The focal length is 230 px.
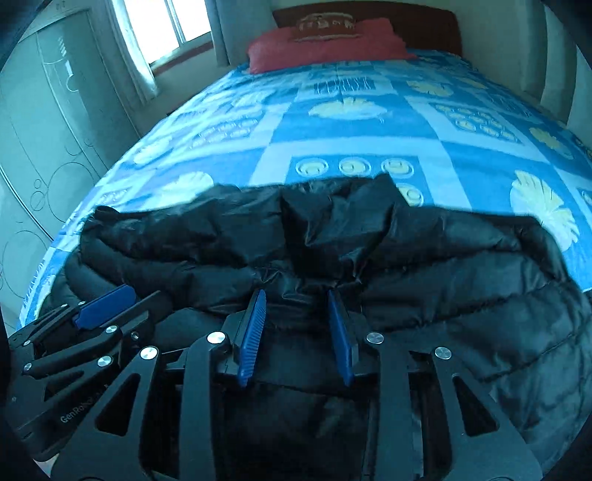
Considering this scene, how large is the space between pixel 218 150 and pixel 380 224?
31.1cm

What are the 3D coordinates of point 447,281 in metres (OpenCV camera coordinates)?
(0.093, 0.025, 0.118)

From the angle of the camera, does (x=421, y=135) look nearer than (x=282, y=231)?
No

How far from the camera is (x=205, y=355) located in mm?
63

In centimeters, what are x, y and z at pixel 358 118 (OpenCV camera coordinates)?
(9.9, -19.6, 32.2)

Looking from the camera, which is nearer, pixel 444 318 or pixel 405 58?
pixel 444 318

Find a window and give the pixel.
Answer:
(177, 26)

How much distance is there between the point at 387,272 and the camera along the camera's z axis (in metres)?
0.132

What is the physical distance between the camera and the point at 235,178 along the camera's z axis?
27.9 centimetres

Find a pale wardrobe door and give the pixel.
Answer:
(48,140)

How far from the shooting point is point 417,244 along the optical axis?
0.130m

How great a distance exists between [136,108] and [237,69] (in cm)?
127.3

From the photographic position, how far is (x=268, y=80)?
68.5cm

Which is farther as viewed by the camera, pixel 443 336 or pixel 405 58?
pixel 405 58

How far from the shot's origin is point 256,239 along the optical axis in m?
0.142

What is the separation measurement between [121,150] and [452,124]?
2429mm

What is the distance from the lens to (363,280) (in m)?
0.132

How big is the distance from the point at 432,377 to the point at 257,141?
0.363 meters

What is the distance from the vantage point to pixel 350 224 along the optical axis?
0.462ft
